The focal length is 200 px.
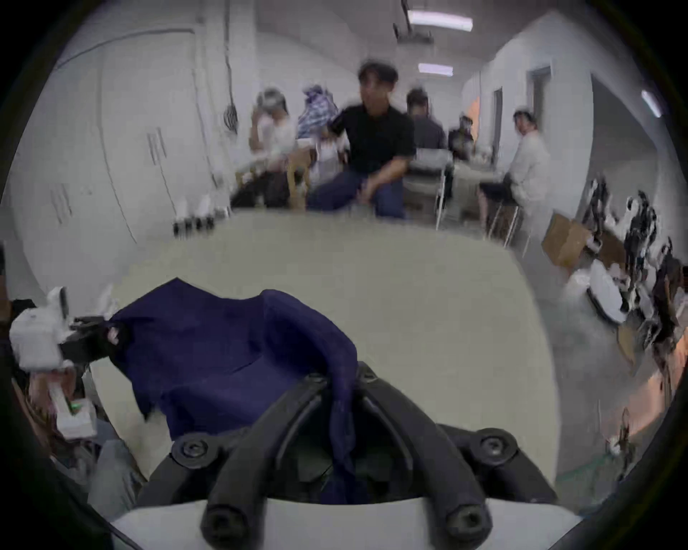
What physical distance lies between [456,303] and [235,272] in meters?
0.715

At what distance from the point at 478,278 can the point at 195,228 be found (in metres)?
1.460

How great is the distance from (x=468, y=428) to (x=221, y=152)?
2529 mm

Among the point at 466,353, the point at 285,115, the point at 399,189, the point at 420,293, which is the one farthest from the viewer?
the point at 285,115

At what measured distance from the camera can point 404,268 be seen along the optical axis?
627 mm

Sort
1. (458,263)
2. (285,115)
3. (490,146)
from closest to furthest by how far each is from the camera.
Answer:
1. (458,263)
2. (285,115)
3. (490,146)

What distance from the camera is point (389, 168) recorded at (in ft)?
3.197

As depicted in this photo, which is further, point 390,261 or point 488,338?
point 390,261

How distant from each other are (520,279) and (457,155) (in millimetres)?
3116

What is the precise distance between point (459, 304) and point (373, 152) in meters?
0.930

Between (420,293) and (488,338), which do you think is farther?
(420,293)

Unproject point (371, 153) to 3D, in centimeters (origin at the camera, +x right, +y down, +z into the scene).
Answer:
(15.2, -68.7, 100.8)

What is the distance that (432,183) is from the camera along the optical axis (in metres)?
1.513

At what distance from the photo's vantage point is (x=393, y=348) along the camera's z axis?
0.420 metres

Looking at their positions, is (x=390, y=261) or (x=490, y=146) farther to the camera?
(x=490, y=146)

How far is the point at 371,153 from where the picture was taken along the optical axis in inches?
39.77

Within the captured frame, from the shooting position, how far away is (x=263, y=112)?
1.146 metres

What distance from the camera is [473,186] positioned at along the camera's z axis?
1782 millimetres

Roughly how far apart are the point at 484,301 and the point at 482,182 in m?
1.642

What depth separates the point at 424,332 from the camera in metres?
0.443

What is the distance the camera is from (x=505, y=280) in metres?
0.548

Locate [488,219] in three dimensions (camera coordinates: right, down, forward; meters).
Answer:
(1.417, -0.551, 1.618)

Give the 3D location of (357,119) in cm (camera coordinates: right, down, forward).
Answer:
(7.6, -85.8, 90.8)
